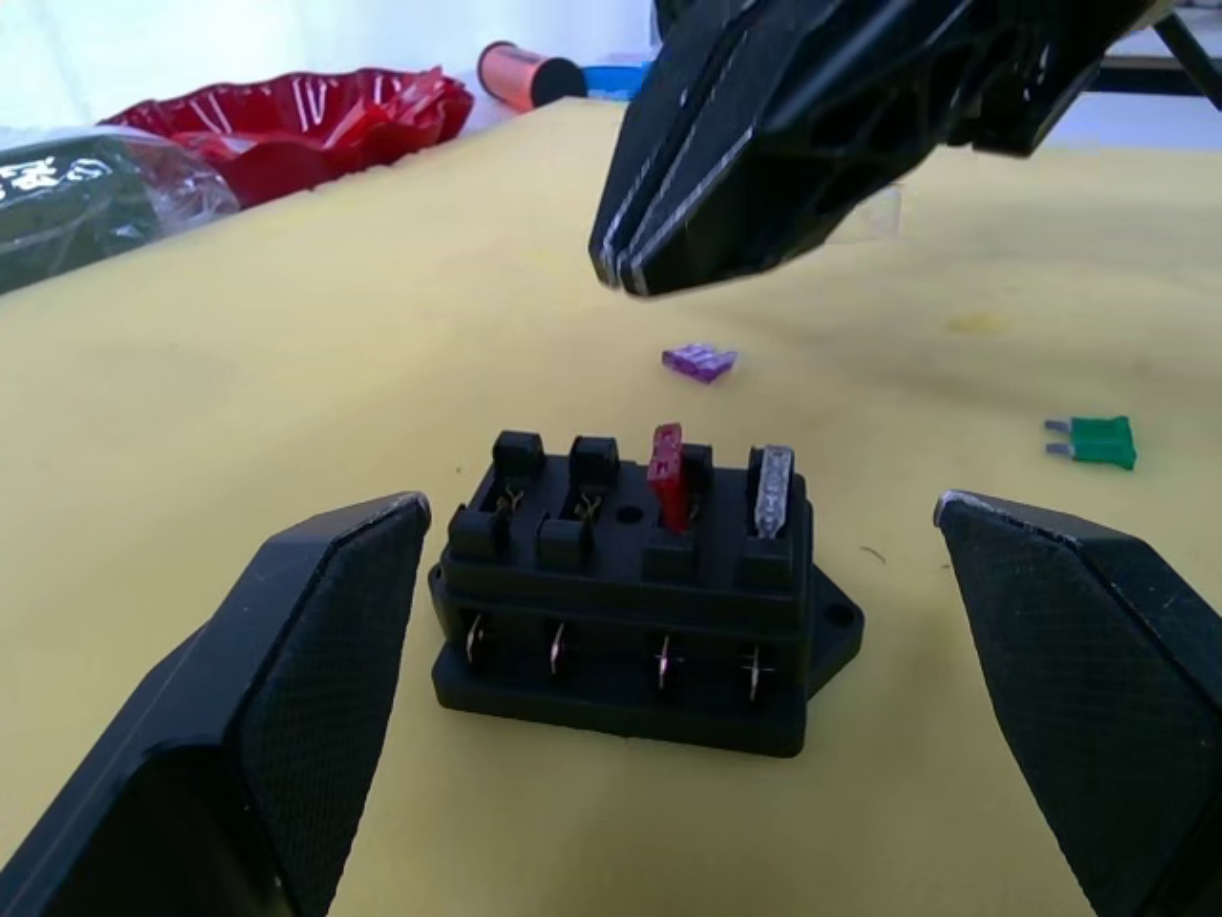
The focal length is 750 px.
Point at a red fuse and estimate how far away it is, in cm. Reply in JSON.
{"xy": [667, 476], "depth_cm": 13.5}
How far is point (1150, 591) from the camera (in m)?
0.068
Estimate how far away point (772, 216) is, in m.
0.088
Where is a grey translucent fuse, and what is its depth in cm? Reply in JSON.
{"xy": [774, 490], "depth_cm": 12.8}
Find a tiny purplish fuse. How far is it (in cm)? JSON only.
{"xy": [701, 362], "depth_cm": 23.1}
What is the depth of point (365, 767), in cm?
7.9
